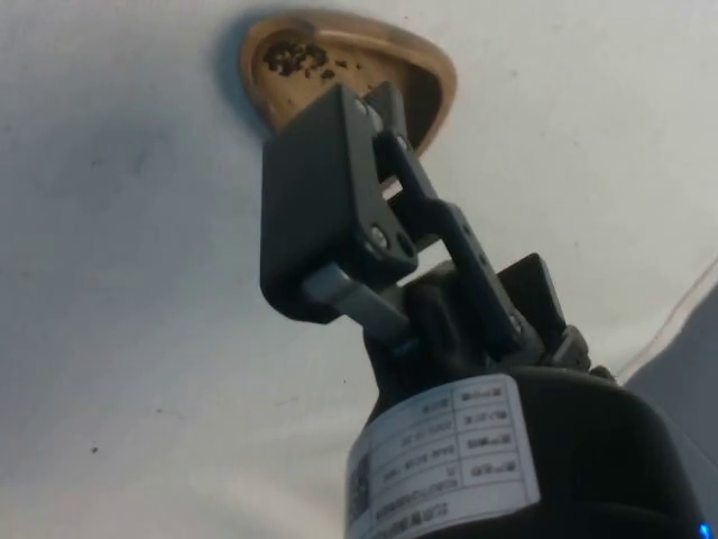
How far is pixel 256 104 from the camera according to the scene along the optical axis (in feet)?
0.961

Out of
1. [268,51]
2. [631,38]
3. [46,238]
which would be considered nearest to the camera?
[268,51]

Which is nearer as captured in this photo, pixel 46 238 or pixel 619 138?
pixel 46 238

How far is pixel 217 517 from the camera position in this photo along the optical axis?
46.8 cm

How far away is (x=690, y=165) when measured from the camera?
15.97 inches

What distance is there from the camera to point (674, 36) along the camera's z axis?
1.131 ft

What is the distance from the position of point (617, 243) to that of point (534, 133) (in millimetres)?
114

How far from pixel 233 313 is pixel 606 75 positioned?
8.97 inches

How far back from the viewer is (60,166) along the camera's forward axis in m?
0.287

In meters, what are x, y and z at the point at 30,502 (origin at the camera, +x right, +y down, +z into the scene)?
(-0.193, 0.129, 0.403)

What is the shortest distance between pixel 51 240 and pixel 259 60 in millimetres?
124

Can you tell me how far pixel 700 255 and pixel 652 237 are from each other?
0.169ft

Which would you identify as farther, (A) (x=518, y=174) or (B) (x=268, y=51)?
(A) (x=518, y=174)

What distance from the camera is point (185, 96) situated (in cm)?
28.6

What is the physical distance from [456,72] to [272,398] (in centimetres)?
21.7

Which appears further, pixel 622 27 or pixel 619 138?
pixel 619 138

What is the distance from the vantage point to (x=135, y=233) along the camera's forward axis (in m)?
0.318

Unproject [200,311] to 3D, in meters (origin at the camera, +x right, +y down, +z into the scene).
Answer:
(-0.084, 0.016, 0.357)

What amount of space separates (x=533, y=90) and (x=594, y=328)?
0.202 metres

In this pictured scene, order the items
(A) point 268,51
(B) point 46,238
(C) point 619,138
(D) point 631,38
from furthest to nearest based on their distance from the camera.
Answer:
1. (C) point 619,138
2. (D) point 631,38
3. (B) point 46,238
4. (A) point 268,51

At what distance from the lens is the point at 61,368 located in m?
0.351

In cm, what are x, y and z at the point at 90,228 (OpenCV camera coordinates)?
(-12.2, -2.4, 30.9)

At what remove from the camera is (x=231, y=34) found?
0.277m
